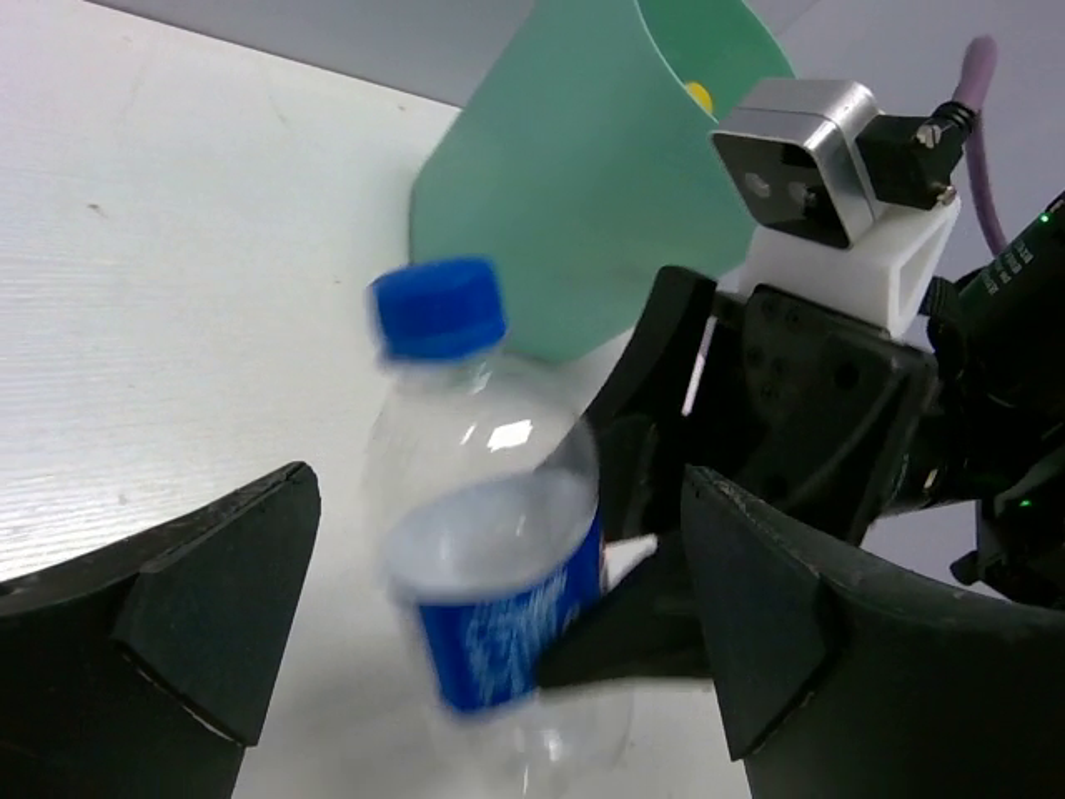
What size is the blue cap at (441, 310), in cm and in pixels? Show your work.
True size ≈ 2.9 cm
Edge pixels: (379, 322), (501, 299)
Size in pixels = √((501 − 379)² + (322 − 299)²) = 124 px
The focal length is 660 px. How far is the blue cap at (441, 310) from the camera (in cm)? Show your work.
Depth = focal length × true size / size in pixels = 660 × 2.9 / 124 = 15.4 cm
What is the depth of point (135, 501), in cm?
33.0
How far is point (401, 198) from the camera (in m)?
0.546
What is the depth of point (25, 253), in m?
0.345
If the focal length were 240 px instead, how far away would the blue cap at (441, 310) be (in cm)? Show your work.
Depth = focal length × true size / size in pixels = 240 × 2.9 / 124 = 5.6 cm
